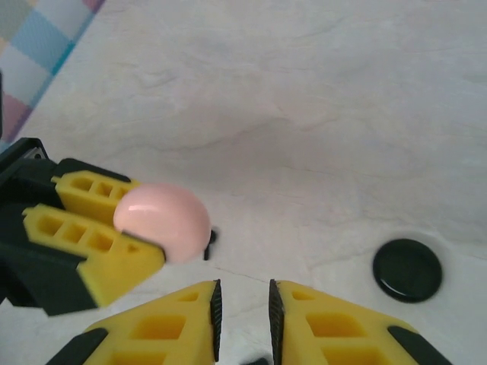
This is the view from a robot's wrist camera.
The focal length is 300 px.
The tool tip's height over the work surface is 194 mm.
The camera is 286 mm above the work surface.
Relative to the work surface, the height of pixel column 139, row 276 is 166 mm.
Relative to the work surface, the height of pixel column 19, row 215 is 208 mm.
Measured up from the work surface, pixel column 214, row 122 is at 0 mm.
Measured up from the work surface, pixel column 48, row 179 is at 197 mm.
